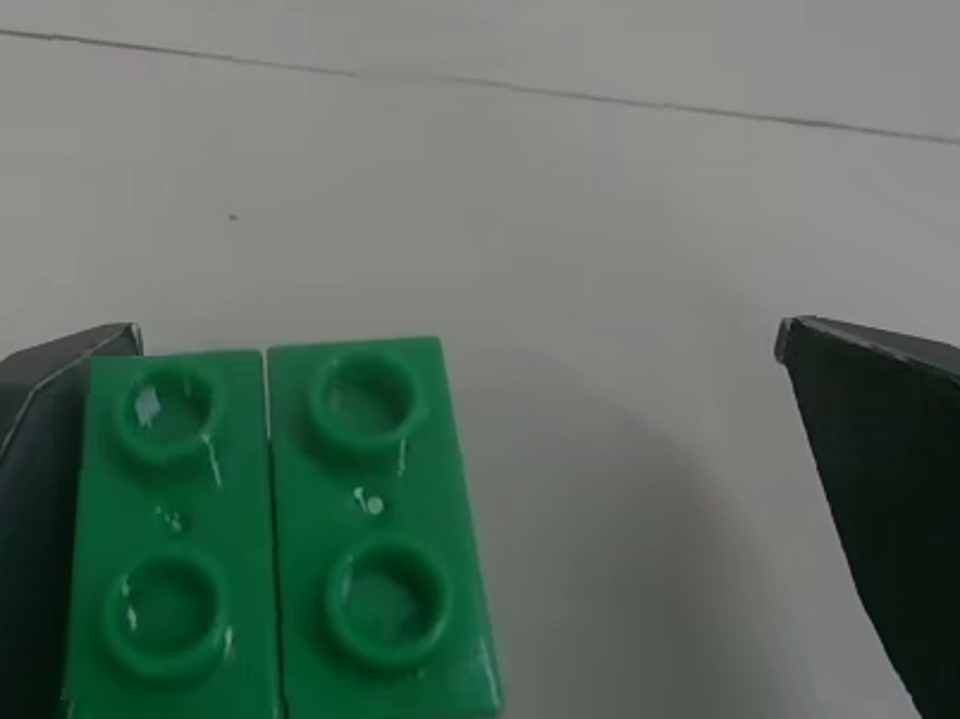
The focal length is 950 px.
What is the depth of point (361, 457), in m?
0.083
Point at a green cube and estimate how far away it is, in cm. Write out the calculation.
Position in the image: (388, 643)
Edge pixels: (278, 570), (476, 556)
Apparent size = √((476 − 278)² + (570 − 556)²) = 198 px
Actual size ≈ 1.7 cm
Depth = focal length × actual size / apparent size = 950 × 1.7 / 198 = 8.2 cm
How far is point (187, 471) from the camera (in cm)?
8.2
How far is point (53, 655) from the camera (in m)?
0.076
